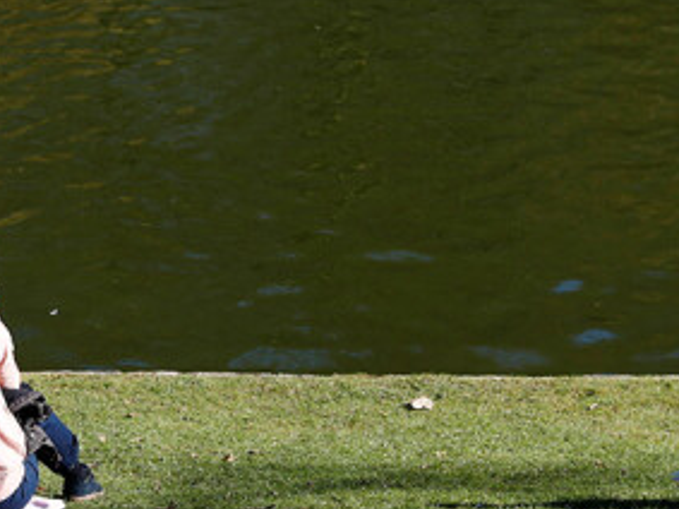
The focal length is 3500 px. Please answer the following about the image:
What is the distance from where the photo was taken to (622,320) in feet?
84.3

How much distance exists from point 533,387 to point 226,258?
6.51 m

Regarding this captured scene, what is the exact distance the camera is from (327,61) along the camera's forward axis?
3727 centimetres

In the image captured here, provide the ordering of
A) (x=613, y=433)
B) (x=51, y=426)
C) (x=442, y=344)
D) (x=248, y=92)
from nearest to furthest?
1. (x=51, y=426)
2. (x=613, y=433)
3. (x=442, y=344)
4. (x=248, y=92)

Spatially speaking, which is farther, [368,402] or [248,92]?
[248,92]

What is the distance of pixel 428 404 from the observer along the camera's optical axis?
20.9m

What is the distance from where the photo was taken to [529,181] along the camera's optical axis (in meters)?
30.6

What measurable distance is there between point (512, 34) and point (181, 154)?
7.36 metres

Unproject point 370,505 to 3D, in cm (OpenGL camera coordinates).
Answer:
(14, -112, -1563)

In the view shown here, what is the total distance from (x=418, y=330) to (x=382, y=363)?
99cm

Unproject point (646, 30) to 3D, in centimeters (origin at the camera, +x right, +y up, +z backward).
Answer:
(338, 247, -3864)

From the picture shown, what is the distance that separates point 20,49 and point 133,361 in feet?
47.7

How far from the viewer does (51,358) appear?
2472 cm

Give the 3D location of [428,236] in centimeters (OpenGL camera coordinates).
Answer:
(72, 15, -2862)

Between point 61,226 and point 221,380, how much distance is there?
751cm

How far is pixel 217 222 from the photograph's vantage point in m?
29.2

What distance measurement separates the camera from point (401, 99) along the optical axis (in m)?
34.8

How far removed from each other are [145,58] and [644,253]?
36.2 feet

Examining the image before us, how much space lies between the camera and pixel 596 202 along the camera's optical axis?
29742mm

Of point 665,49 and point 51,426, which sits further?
point 665,49

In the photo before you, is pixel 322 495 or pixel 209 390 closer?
pixel 322 495

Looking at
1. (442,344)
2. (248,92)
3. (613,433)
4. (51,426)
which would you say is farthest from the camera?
(248,92)

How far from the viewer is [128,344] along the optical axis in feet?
82.7
